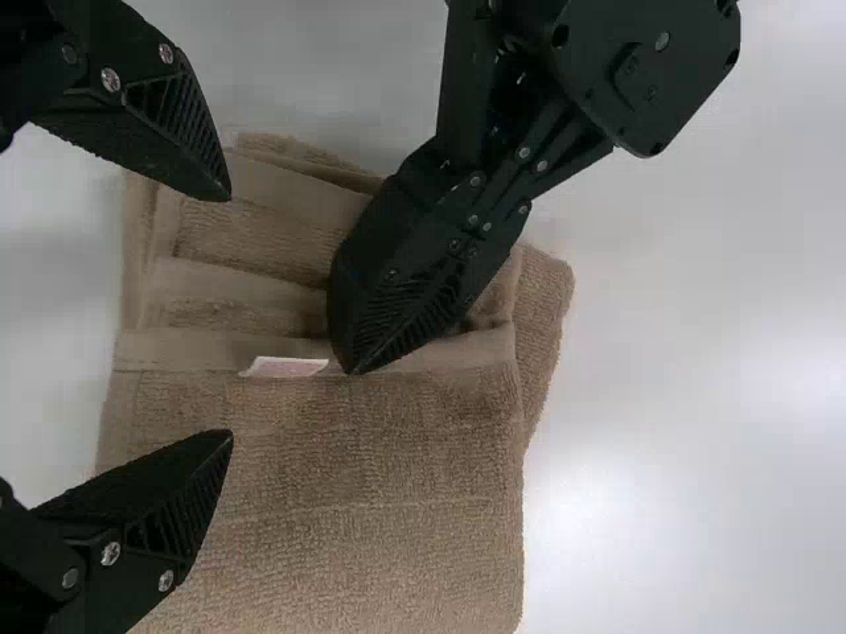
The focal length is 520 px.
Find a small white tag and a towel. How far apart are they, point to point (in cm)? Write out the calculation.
Small white tag: at (266, 366), depth ≈ 22.7 cm
Towel: at (368, 515), depth ≈ 23.4 cm
Gap in the image plane ≈ 8.1 cm
Depth gap = 23.4 − 22.7 = 0.7 cm
Straight-line distance = √(gap in the image plane² + depth gap²) = √(8.1² + 0.7²) = 8.1 cm
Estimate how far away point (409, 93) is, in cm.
26.3
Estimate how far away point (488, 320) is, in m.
0.267
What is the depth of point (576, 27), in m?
0.144
